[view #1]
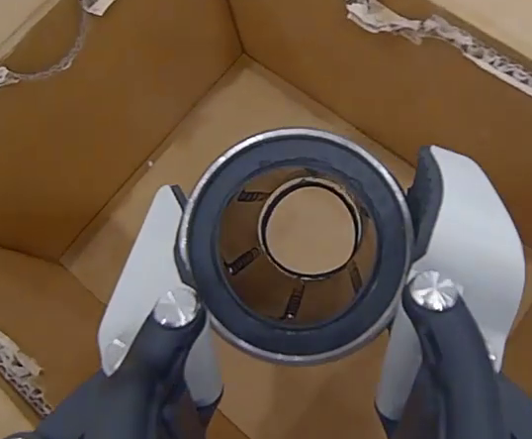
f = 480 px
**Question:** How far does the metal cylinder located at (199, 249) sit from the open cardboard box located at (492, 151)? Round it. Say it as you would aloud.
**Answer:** twenty-one centimetres

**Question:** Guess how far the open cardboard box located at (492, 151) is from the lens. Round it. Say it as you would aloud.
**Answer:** twenty-five centimetres

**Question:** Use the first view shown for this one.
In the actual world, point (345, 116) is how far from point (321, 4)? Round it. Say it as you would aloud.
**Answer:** twelve centimetres

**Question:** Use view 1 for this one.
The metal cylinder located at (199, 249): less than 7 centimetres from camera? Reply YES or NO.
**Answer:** NO

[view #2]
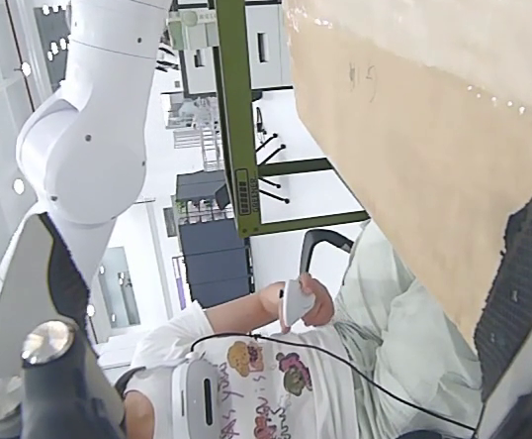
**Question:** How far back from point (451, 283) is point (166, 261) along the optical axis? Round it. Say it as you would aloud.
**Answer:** six hundred sixty centimetres

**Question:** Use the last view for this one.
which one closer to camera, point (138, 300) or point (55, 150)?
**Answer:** point (55, 150)

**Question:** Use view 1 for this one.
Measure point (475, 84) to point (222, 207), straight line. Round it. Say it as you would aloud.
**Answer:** seventeen centimetres

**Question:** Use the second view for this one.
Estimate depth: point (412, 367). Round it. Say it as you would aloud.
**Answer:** seventy-three centimetres

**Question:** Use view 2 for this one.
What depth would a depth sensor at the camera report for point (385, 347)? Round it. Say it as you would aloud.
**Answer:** seventy-eight centimetres

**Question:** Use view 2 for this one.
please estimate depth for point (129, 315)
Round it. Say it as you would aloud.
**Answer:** six hundred eighty-four centimetres

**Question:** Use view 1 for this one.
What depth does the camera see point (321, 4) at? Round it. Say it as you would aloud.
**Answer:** twenty-five centimetres

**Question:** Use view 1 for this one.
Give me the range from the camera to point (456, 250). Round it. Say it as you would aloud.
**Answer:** nine centimetres

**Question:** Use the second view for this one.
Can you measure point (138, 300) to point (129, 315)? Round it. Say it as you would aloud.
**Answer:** twenty-four centimetres

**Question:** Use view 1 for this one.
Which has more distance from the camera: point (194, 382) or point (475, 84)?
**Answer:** point (475, 84)

